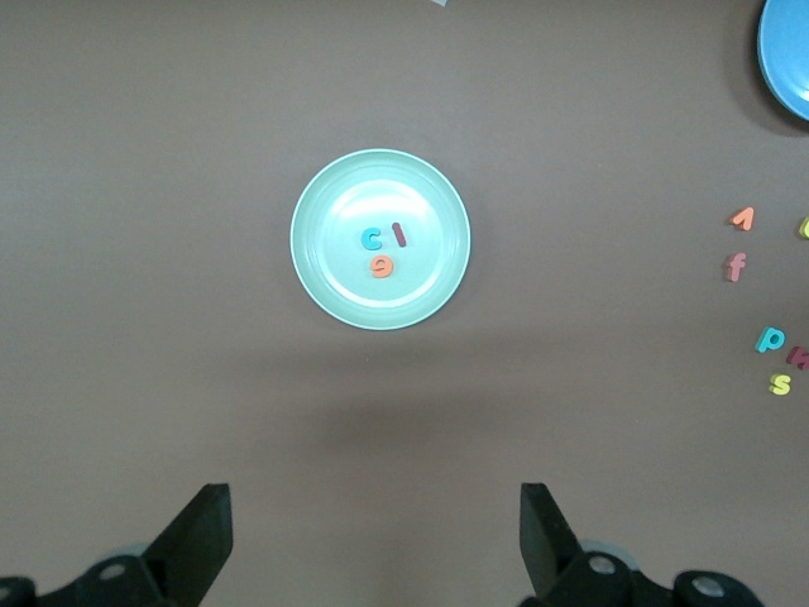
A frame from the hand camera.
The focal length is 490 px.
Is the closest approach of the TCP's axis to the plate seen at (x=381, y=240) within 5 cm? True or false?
False.
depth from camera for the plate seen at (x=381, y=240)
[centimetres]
Estimated at 55.3 cm.
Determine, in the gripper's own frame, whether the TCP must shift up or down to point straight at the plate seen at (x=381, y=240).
Go up.
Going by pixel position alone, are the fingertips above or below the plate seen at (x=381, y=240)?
In the photo, the fingertips are below the plate seen at (x=381, y=240).
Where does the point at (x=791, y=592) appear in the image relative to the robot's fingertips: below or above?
The point at (x=791, y=592) appears below the robot's fingertips in the image.
